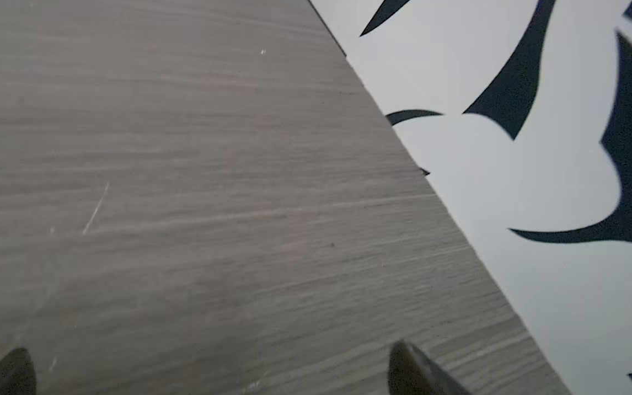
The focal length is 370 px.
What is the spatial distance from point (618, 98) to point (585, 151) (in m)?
0.04

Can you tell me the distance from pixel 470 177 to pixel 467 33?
0.374ft

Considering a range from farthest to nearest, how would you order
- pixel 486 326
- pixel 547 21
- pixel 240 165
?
pixel 547 21, pixel 486 326, pixel 240 165

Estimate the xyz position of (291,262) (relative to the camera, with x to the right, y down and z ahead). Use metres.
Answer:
(-0.015, 0.031, 0.203)

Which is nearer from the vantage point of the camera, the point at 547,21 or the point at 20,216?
the point at 20,216

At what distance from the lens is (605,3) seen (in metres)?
0.28

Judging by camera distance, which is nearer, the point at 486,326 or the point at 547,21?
the point at 486,326

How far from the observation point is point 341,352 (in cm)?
19.1

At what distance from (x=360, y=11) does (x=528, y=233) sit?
0.831ft

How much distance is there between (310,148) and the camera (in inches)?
10.45

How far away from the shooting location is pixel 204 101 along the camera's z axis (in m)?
0.23

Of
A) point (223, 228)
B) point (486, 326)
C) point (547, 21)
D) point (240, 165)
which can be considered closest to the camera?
point (223, 228)

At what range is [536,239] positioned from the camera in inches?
13.01

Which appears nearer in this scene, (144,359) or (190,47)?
(144,359)

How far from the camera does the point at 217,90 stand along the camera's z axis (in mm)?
249

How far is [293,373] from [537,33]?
28.3 cm

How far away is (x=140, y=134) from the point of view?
192 mm

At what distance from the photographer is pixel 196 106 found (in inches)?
8.97

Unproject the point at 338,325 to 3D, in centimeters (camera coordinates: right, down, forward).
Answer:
(0.7, 5.7, 19.8)

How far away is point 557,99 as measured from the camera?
1.005 ft

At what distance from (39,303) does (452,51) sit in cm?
35.5

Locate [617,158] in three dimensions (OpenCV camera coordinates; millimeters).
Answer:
(183, -27, 290)

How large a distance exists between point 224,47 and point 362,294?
19.7 cm
